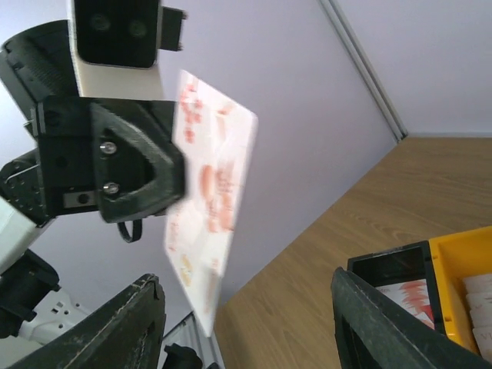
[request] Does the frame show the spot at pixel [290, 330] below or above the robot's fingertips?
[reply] below
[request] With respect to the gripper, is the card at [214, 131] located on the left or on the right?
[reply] left
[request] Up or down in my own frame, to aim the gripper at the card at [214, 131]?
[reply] up
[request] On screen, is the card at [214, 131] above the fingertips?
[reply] yes
